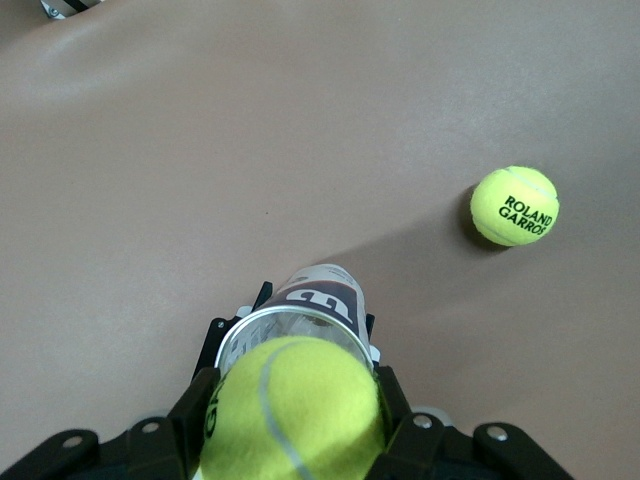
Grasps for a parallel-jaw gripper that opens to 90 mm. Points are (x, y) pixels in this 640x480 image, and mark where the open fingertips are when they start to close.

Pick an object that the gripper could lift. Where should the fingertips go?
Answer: [[506, 155], [512, 257]]

